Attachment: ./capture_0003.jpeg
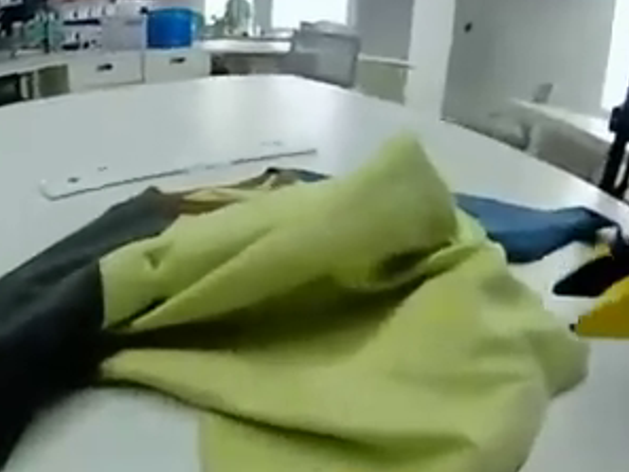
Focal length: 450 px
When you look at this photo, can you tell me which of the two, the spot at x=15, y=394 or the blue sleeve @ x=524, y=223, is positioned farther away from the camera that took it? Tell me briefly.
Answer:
The blue sleeve @ x=524, y=223 is farther.
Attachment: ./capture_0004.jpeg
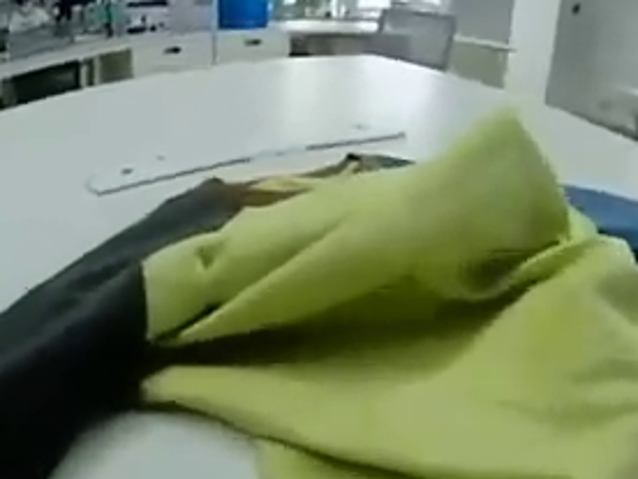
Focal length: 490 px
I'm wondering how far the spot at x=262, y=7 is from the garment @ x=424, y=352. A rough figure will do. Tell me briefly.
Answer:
~268 centimetres
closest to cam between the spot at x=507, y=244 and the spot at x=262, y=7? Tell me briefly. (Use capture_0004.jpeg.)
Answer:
Closer: the spot at x=507, y=244
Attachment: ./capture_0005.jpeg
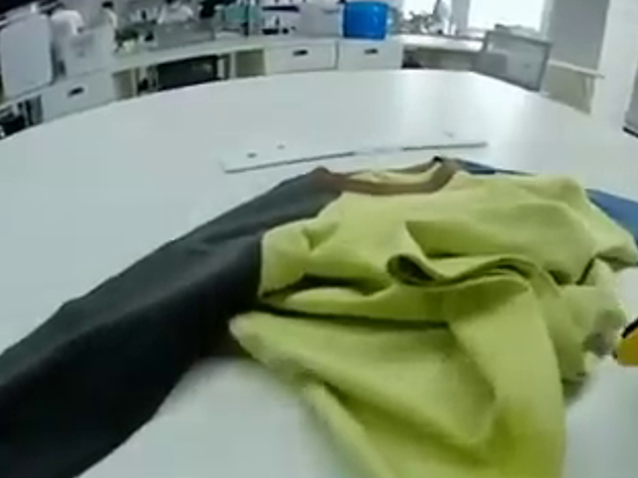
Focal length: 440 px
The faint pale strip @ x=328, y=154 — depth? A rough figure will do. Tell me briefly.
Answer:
Depth: 43 centimetres.
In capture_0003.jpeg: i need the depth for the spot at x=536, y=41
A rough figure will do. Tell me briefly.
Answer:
407 centimetres from the camera.
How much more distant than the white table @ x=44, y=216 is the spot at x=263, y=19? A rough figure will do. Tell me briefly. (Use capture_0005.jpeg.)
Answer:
My estimate is 486 centimetres.
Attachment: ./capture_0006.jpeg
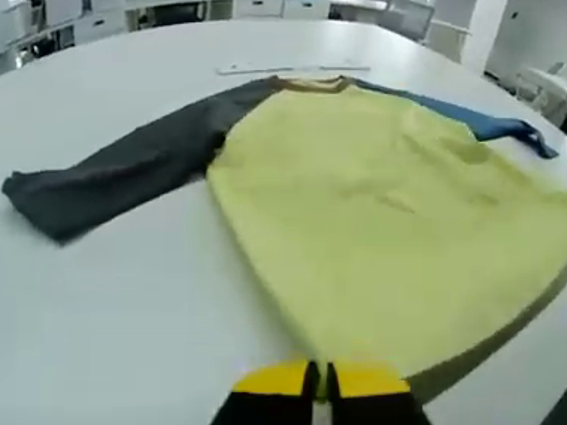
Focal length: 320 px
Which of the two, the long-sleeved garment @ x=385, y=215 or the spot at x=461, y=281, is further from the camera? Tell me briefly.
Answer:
The long-sleeved garment @ x=385, y=215 is deeper.
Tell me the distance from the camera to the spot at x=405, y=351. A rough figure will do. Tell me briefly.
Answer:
Estimated at 15 centimetres.
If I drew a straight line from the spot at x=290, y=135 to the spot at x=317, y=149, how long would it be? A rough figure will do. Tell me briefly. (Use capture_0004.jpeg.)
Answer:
5 centimetres or so.
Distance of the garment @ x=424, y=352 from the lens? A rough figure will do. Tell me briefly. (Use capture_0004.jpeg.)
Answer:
That's 18 centimetres.
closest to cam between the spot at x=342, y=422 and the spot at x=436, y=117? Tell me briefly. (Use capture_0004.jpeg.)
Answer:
The spot at x=342, y=422 is nearer the lens.
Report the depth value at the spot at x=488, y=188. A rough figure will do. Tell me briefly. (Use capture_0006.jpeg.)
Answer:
Maybe 28 centimetres.
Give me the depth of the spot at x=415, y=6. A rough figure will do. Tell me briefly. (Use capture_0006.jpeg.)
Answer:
About 221 centimetres.
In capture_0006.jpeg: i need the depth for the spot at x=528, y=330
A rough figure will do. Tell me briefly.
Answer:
Roughly 17 centimetres.
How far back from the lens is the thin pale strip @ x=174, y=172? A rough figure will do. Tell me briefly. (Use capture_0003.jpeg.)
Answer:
The depth is 40 centimetres.
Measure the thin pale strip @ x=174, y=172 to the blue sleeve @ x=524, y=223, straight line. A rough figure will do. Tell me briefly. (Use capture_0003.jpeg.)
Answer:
It comes to 33 centimetres.
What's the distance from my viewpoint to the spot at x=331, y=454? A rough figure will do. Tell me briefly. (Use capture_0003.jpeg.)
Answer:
I'd say 15 centimetres.
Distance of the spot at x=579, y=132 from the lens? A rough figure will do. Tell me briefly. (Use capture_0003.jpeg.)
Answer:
I'd say 186 centimetres.
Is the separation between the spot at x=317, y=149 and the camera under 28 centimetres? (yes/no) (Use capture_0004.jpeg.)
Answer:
no
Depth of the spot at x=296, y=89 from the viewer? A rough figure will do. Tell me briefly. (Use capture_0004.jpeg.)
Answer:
It's 69 centimetres away.
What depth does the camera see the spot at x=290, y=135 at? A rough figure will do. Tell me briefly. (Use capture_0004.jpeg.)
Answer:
It's 47 centimetres away.
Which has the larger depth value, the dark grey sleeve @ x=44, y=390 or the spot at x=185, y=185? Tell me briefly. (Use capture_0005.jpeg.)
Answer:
The spot at x=185, y=185 lies farther out.
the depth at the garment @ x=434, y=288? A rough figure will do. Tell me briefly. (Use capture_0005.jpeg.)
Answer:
The depth is 17 centimetres.
